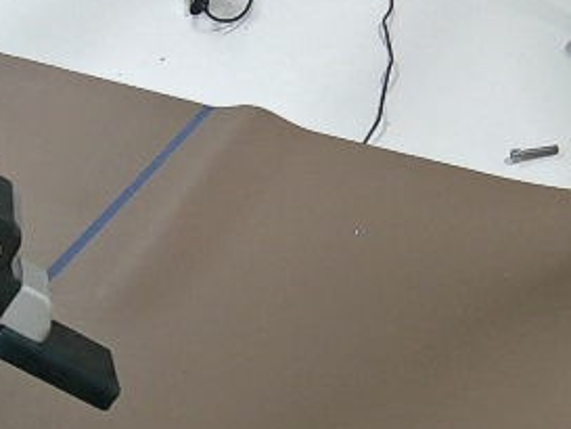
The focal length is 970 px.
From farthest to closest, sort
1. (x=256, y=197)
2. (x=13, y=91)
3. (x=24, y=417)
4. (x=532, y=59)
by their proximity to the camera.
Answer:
1. (x=532, y=59)
2. (x=13, y=91)
3. (x=256, y=197)
4. (x=24, y=417)

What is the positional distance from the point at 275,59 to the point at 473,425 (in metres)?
0.596

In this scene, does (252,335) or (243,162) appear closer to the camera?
(252,335)

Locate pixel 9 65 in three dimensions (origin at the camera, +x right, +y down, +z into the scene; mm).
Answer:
(-279, -151, 959)

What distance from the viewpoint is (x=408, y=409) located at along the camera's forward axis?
0.602m

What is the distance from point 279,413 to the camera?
0.610m

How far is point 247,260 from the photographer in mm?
713

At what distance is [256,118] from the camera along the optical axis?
833 mm

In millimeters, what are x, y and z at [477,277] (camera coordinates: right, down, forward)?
(128, 43, 676)

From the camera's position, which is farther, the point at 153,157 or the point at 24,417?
the point at 153,157

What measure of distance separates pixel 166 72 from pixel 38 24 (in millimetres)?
231

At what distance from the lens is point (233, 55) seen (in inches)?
43.47

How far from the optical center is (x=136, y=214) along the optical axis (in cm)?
76.5

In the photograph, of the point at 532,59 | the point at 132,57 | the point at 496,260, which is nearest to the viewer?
the point at 496,260

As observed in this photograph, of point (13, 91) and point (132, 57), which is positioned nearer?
point (13, 91)

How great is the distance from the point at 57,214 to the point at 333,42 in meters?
0.443

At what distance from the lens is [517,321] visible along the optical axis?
25.36 inches

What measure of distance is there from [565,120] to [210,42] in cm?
40.8

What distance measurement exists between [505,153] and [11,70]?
48.3cm

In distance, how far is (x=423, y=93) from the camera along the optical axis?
1.011 metres

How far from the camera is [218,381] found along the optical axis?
0.633 meters

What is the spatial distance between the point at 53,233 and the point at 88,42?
46.9 cm

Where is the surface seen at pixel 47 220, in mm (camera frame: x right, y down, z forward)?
(-194, 5, 775)
